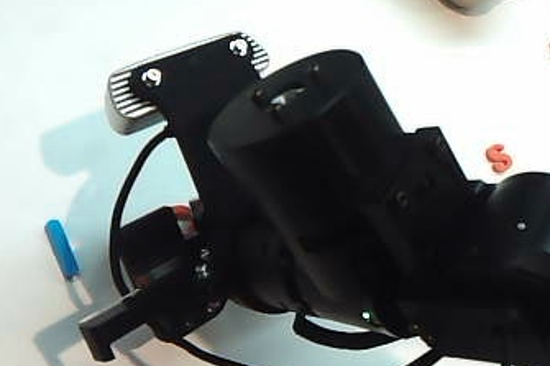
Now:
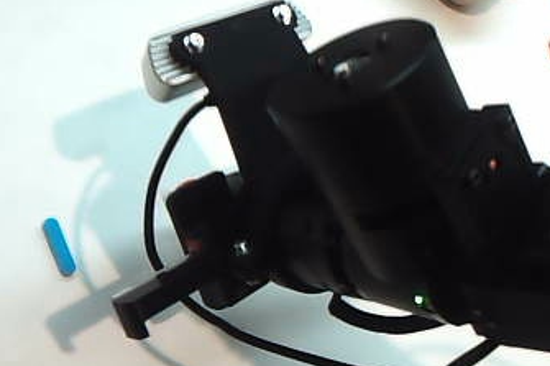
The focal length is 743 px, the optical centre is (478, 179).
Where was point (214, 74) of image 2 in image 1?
moved
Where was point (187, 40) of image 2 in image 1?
moved
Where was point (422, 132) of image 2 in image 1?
moved
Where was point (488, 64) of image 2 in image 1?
[489, 66]
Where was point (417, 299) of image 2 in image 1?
moved
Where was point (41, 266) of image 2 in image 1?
[42, 268]
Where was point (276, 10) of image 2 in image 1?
moved
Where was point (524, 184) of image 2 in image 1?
moved
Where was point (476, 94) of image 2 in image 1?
[477, 95]
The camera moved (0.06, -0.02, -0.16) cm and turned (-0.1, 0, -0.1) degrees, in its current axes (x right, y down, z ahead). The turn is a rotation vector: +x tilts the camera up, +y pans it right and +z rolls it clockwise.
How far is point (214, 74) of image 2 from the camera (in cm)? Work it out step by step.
In image 1: it moved, so can't triangulate
Depth ≈ 31.1 cm
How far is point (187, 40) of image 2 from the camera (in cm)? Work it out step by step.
In image 1: it moved, so can't triangulate
Depth ≈ 31.0 cm
